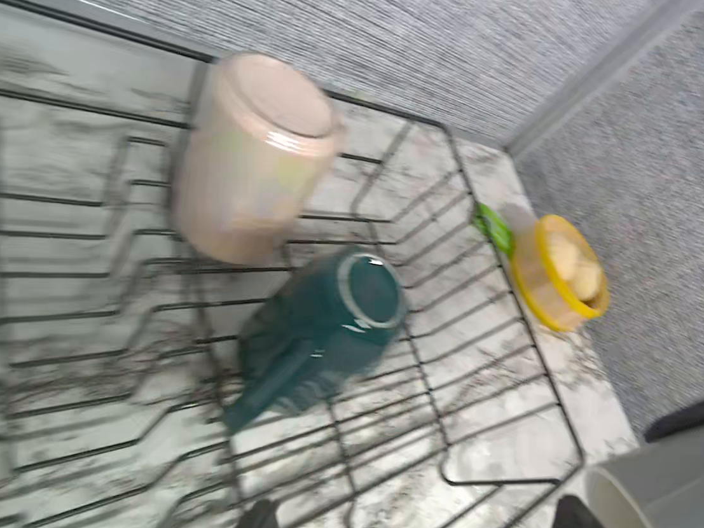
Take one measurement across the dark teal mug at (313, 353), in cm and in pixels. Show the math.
Real size ≈ 6.9 cm
Opposite edges: (271, 296), (340, 389)
Apparent size = √((340 - 271)² + (389 - 296)²) = 116 px
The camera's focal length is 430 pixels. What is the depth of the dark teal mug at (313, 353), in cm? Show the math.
Depth = focal length × real size / apparent size = 430 × 6.9 / 116 = 25.6 cm
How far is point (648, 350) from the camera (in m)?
0.685
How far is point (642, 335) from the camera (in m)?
0.690
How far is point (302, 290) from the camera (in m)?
0.243
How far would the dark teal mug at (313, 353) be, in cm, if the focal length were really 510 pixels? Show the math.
Depth = focal length × real size / apparent size = 510 × 6.9 / 116 = 30.3 cm
